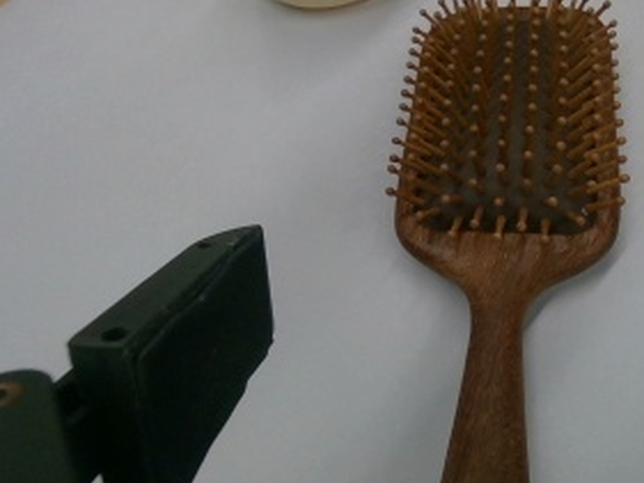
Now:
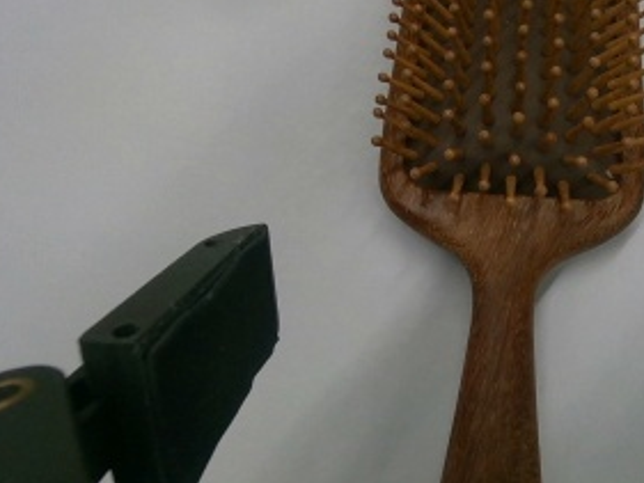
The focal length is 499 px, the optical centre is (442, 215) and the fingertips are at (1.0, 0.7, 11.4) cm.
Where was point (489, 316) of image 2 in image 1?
[483, 333]
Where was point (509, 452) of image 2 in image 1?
[499, 446]
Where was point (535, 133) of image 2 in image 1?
[519, 180]
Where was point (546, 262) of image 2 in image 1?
[533, 287]
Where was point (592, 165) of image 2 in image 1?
[567, 205]
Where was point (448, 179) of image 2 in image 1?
[449, 221]
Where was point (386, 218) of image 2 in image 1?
[401, 256]
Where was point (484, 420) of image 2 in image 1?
[478, 419]
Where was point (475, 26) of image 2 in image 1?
[469, 97]
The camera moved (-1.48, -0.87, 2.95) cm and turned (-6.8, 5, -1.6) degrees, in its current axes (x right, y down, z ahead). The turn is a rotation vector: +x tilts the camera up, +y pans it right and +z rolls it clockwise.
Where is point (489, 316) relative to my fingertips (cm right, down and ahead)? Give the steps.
Match in image 1: (483, 333)
Lens distortion: small
With the camera's turn undone = (483, 333) rotated by (6.8, -5, 1.6) degrees = (437, 272)
Parallax in x = 437 - 489 = -52 px
Pixels from centre = 437 - 442 = -5 px
Depth = (focal length · move right - pixels from centre · move ahead) / parallax = (499 · (-1.48) - (-5) · 2.95) / (-52) = (-738.52 - (-14.75)) / (-52) = -723.77 / (-52) = 13.9 cm
Right of the camera = (x - centre x) · depth / focal length = (489 - 442) · 13.9 / 499 = 1.3 cm
Down from the camera = (y - centre y) · depth / focal length = (316 - 215) · 13.9 / 499 = 2.8 cm
From the fingertips = (right, down, depth) - fingertips = (1.3, 2.8, 13.9) - (1.0, 0.7, 11.4) = (0.3, 2.1, 2.5) cm
Would closing now pinch that exact spot? no
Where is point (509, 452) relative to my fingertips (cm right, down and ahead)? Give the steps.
Match in image 1: (499, 446)
Lens distortion: small
With the camera's turn undone = (499, 446) rotated by (6.8, -5, 1.6) degrees = (448, 377)
Parallax in y = 377 - 452 = -75 px
Pixels from centre = 377 - 215 = 162 px
Depth = (focal length · move down - pixels from centre · move ahead) / parallax = (499 · (-0.87) - 162 · 2.95) / (-75) = (-434.13 - 477.9) / (-75) = -912.03 / (-75) = 12.2 cm
Right of the camera = (x - centre x) · depth / focal length = (509 - 442) · 12.2 / 499 = 1.6 cm
Down from the camera = (y - centre y) · depth / focal length = (452 - 215) · 12.2 / 499 = 5.8 cm
From the fingertips = (right, down, depth) - fingertips = (1.6, 5.8, 12.2) - (1.0, 0.7, 11.4) = (0.6, 5.1, 0.8) cm
Would closing now pinch that exact spot? no
